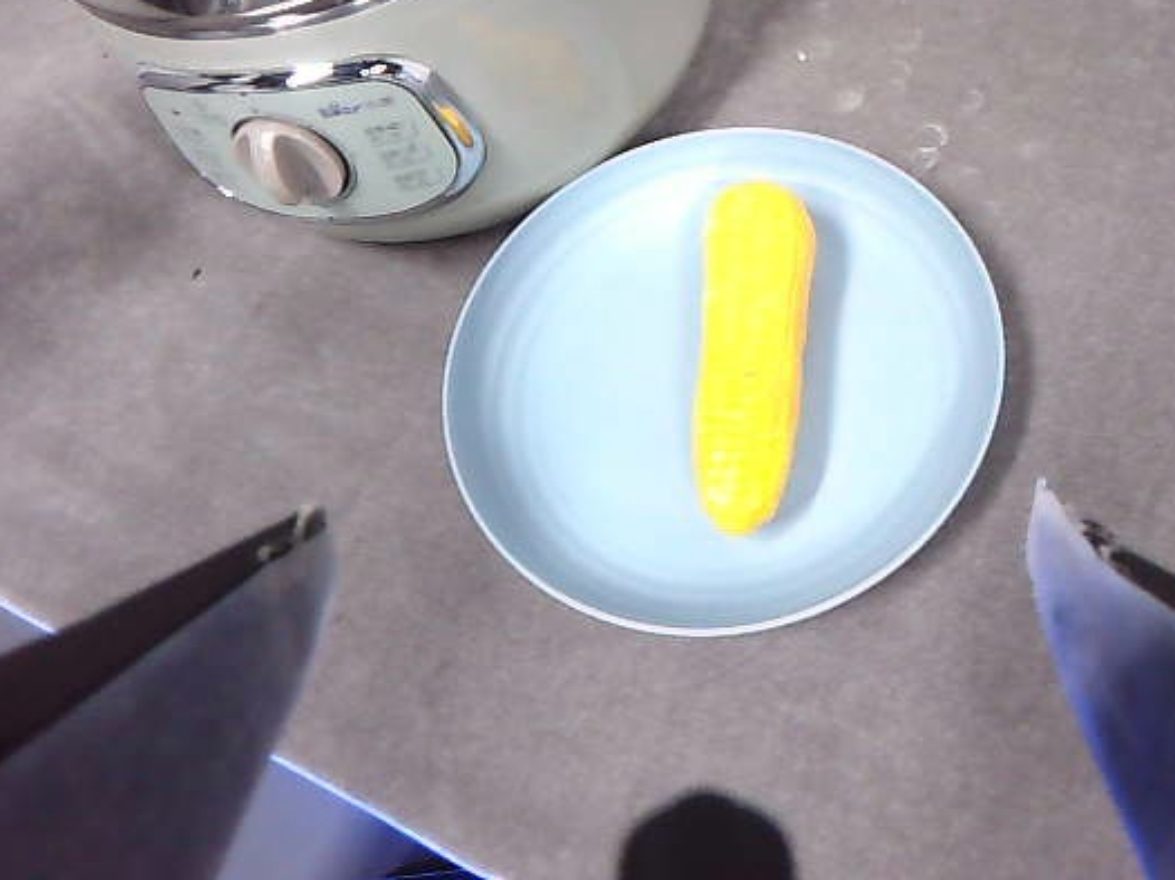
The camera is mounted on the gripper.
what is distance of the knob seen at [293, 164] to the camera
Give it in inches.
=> 13.9 inches
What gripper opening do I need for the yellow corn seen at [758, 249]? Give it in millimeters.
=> 34 millimeters
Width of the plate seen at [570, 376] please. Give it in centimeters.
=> 19.8 centimeters
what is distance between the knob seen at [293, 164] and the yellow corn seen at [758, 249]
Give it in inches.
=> 6.5 inches
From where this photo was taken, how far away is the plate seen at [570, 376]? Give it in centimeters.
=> 38.4 centimeters
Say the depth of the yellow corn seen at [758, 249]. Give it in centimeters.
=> 35.6 centimeters
